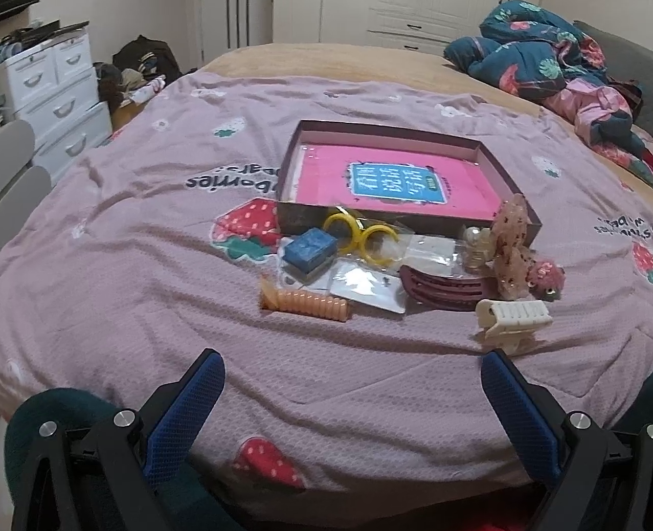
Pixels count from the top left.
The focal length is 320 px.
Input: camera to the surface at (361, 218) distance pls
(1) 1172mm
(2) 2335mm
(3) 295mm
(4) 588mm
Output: (3)
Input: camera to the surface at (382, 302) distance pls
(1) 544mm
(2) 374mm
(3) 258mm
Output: (3)
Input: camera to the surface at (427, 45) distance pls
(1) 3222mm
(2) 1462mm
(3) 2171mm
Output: (3)
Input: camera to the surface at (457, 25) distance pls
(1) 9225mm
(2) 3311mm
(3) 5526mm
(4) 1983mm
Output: (4)
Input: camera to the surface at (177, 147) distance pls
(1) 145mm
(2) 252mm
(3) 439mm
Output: (3)
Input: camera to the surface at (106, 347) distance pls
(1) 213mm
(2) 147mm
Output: (1)
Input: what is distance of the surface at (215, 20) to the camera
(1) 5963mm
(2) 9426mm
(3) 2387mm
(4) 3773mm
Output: (3)
